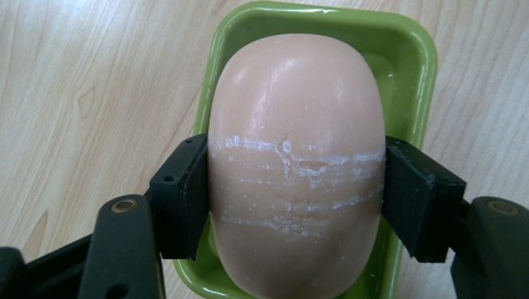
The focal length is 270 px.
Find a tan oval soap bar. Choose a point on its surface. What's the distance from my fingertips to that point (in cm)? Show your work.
Where the fingertips would meet: pixel (287, 167), depth ≈ 11.4 cm
Tan oval soap bar: pixel (296, 147), depth ≈ 6.7 cm
Forward = object depth − fingertip depth = 6.7 − 11.4 = -4.7 cm
Right of the fingertips ≈ -0.2 cm
Down from the fingertips ≈ -0.8 cm
Straight-line distance = √(forward² + right² + down²) = √((-4.7)² + (-0.2)² + (-0.8)²) = 4.8 cm
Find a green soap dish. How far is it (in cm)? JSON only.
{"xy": [392, 40], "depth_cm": 11.1}
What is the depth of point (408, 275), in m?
0.133
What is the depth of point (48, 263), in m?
0.060
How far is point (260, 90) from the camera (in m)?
0.071
